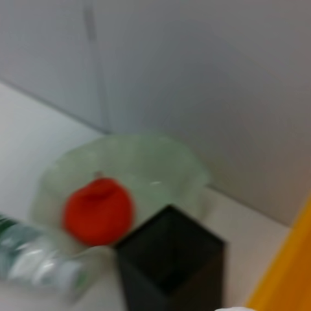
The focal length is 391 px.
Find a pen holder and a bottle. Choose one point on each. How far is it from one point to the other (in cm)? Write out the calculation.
Pen holder: pixel (171, 259), depth ≈ 41.2 cm
Bottle: pixel (16, 249), depth ≈ 42.2 cm
Gap in the image plane ≈ 16.5 cm
Depth gap = 42.2 - 41.2 = 1.0 cm
Total distance = sqrt(gap in the image plane^2 + depth gap^2) = sqrt(16.5^2 + 1.0^2) = 16.5 cm
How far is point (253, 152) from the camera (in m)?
0.462
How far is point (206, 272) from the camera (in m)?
0.332
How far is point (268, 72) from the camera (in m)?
0.390
